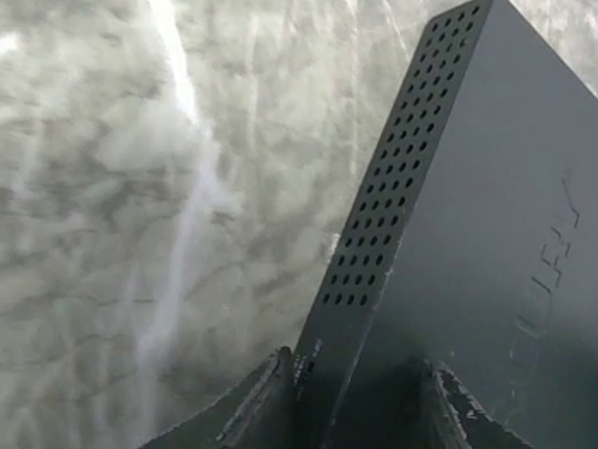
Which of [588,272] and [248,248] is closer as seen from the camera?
[248,248]

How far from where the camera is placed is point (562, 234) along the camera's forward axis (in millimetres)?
175

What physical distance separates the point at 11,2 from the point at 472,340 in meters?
0.118

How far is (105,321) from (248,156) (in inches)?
1.91

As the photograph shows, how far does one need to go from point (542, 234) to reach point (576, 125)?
3.5cm

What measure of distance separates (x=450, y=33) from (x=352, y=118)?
35 millimetres

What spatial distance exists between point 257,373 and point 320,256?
1.70 inches

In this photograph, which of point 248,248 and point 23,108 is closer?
point 23,108

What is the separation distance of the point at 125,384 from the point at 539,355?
0.102 metres

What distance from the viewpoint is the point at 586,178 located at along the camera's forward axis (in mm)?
183

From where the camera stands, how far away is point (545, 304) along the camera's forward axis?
0.170 metres

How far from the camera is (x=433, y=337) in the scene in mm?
150

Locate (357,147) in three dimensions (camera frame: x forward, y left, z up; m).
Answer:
(0.174, -0.015, 0.019)

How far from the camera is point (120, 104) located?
144 mm

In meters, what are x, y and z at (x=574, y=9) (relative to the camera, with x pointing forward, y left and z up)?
(0.224, -0.093, 0.073)

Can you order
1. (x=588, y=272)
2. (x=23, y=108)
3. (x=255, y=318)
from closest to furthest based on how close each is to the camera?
(x=23, y=108) → (x=255, y=318) → (x=588, y=272)

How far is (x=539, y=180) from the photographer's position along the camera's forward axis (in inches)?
6.79

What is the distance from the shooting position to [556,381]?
0.557 feet

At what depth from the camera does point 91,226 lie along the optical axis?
13.9 cm

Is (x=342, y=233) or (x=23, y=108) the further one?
(x=342, y=233)

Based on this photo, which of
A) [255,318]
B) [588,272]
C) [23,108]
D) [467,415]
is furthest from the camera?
[588,272]

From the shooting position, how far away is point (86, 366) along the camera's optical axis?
5.35 inches

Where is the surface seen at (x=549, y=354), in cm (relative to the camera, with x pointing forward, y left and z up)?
(16.9, -6.7, -3.4)
